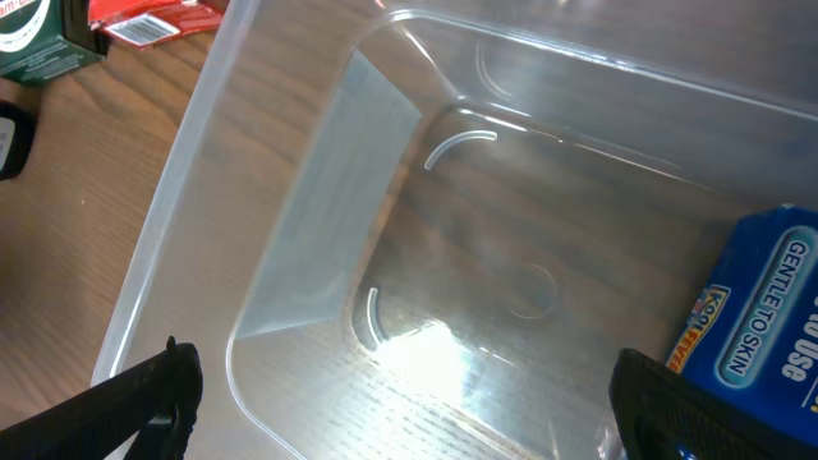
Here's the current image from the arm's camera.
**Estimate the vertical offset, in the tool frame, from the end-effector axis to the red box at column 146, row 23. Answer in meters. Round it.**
Shift 0.08 m up.

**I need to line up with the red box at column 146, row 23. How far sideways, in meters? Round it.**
I'd say 0.12 m left.

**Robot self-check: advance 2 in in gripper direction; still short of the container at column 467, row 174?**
Yes

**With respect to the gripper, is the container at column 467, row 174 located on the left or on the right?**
Looks like right.

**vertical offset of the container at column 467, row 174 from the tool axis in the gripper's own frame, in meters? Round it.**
You'd move 0.02 m up.

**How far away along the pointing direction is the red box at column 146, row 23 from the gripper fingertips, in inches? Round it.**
The red box at column 146, row 23: 6 in.

